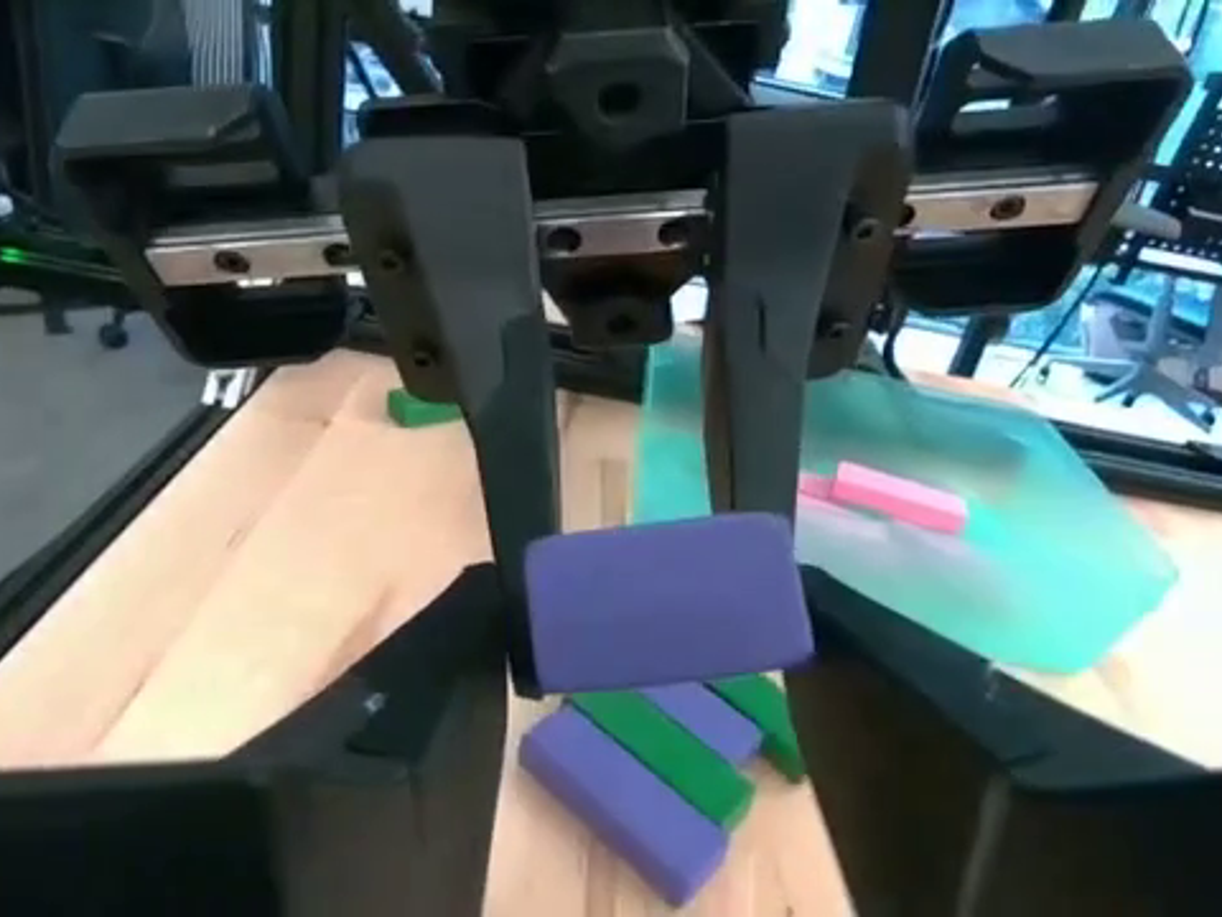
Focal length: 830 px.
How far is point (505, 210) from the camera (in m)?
0.121
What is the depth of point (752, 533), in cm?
8.6
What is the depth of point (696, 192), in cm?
14.6
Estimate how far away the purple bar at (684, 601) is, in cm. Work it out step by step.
True size ≈ 2.8 cm
Edges: (529, 620), (799, 587)
Size in pixels = √((799 − 529)² + (620 − 587)²) = 272 px
Distance = focal length × true size ÷ size in pixels = 830 × 2.8 ÷ 272 = 8.5 cm
